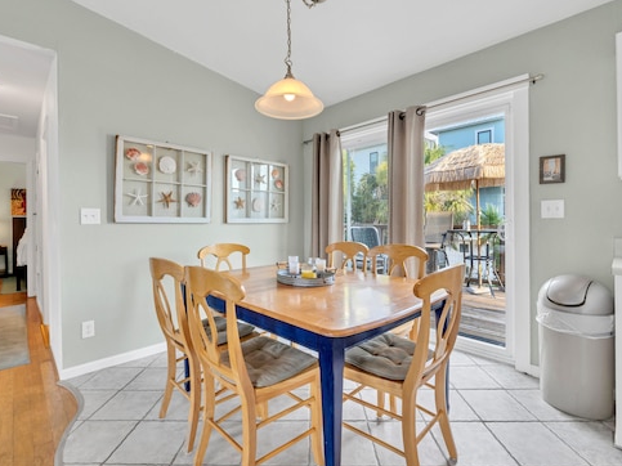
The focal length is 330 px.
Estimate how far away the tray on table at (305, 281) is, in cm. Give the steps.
Opposite edges: (276, 277), (334, 279)
Actual size ≈ 33.8 cm
Apparent size = sqrt((334 - 276)^2 + (279 - 277)^2) = 58 px
Distance from the camera = focal length * actual size / apparent size = 330 * 33.8 / 58 = 192.3 cm
